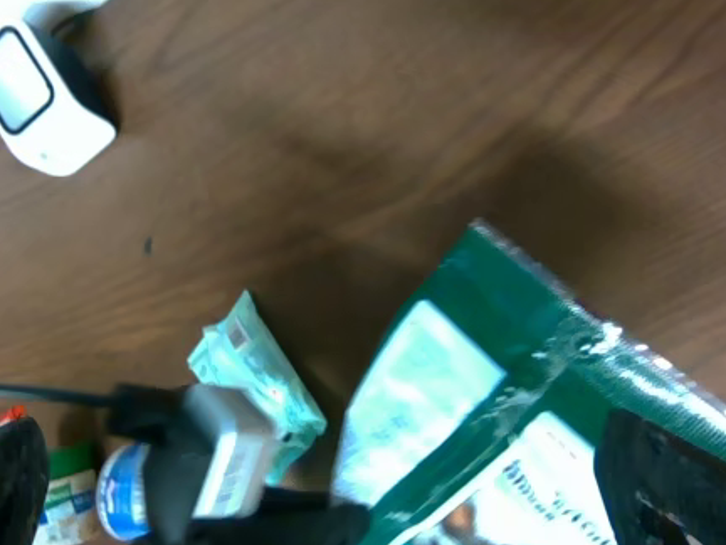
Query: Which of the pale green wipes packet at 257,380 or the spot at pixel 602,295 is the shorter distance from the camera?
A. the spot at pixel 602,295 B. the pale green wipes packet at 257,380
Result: A
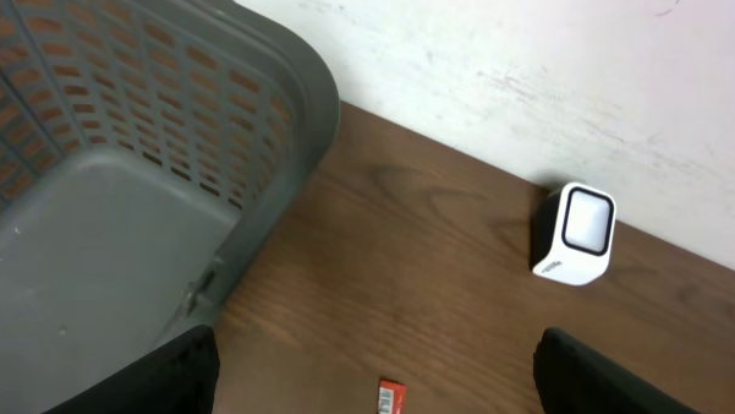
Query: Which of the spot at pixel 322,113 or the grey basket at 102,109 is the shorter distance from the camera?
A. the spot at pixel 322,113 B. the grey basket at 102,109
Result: A
